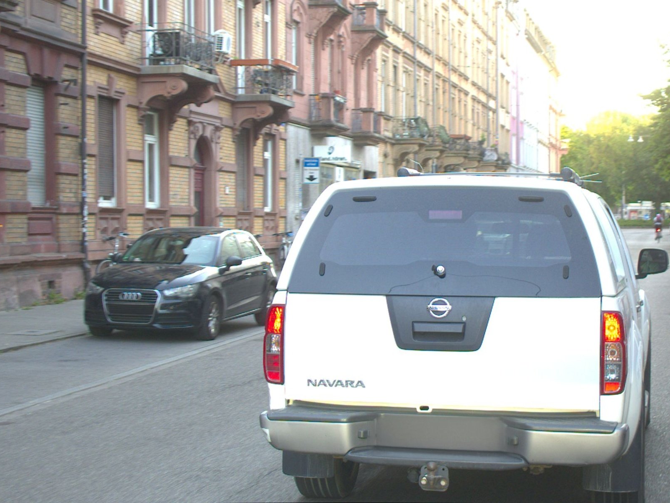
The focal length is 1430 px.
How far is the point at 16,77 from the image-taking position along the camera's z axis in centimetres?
2270

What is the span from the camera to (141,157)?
1116 inches

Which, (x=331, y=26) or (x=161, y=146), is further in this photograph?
(x=331, y=26)

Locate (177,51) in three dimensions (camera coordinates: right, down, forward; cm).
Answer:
(-318, -401, 2892)

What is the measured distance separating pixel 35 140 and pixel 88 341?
273 inches

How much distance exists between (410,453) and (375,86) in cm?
4436

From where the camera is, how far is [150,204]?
2872cm

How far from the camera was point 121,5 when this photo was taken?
27.9 meters

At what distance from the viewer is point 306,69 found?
121 ft

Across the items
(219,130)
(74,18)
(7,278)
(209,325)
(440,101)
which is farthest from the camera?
(440,101)

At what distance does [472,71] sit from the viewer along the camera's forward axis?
75.1 metres

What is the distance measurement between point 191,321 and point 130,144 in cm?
1080

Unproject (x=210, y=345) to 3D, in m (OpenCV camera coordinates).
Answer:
(-1.52, 1.13, 17.47)

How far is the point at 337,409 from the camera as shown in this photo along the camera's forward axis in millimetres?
6625

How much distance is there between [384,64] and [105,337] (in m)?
35.2

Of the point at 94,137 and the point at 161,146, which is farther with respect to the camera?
the point at 161,146

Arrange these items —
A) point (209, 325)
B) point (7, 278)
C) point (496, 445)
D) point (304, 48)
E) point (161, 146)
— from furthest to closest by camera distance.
1. point (304, 48)
2. point (161, 146)
3. point (7, 278)
4. point (209, 325)
5. point (496, 445)

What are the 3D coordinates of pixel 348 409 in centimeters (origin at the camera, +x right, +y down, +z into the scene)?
(6, 73, 662)

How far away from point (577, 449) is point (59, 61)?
19.6m

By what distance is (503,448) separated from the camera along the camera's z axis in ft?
20.9

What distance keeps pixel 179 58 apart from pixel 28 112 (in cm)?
734

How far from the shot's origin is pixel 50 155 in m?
25.0
